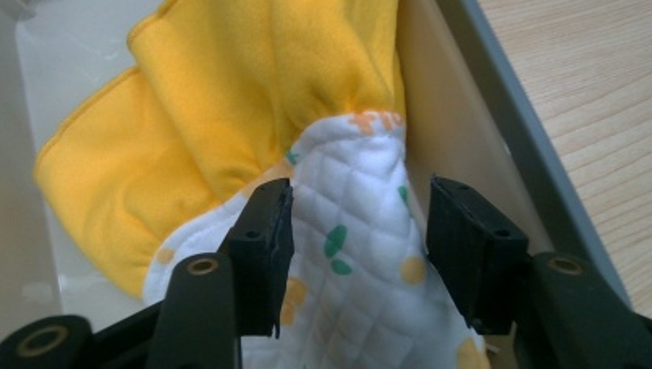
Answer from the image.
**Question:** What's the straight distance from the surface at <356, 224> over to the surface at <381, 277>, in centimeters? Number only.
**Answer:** 1.5

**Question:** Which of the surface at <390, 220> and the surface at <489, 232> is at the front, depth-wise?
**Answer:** surface at <489, 232>

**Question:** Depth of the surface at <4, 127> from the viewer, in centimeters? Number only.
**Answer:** 16.1

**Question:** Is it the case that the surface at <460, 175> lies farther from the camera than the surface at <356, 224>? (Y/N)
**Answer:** Y

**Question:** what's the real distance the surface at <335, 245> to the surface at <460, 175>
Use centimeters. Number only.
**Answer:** 5.8

